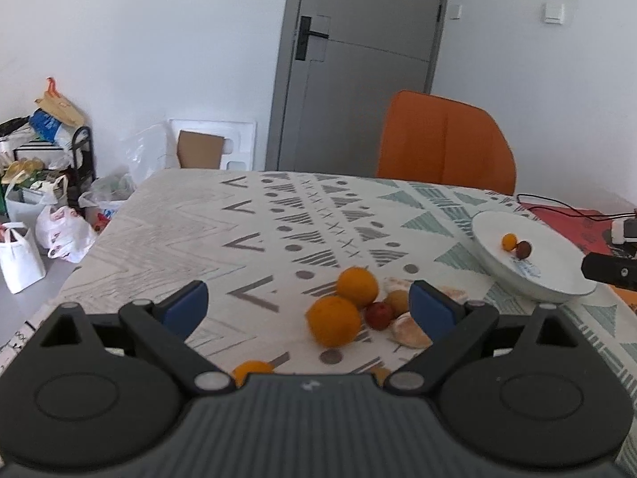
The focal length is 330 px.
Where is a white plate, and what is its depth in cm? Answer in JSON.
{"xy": [550, 277], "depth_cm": 35.9}
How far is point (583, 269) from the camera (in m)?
0.168
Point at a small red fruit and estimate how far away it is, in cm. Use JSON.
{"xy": [379, 315], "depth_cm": 26.3}
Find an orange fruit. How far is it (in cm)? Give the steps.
Location: (332, 317)
Edges: (310, 329), (358, 312)
Span in the image = √((358 - 310)² + (329 - 312)²) = 51 px
Real span ≈ 3.8 cm
Distance from the camera = focal length · real span / span in the image = 330 · 3.8 / 51 = 24.6 cm
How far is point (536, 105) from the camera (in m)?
1.003
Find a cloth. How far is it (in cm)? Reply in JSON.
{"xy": [270, 242], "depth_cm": 35.7}
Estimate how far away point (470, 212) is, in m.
0.515
